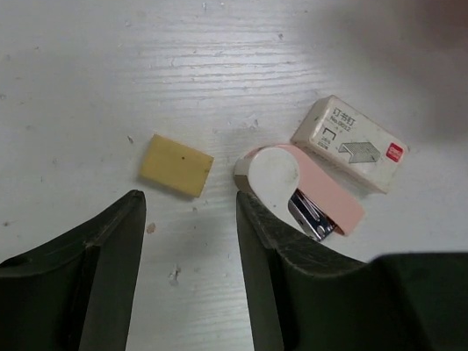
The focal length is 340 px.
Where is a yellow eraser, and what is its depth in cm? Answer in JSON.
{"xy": [180, 168], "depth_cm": 17.0}
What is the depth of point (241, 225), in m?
0.129
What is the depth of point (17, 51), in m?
0.170
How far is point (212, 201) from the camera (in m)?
0.183
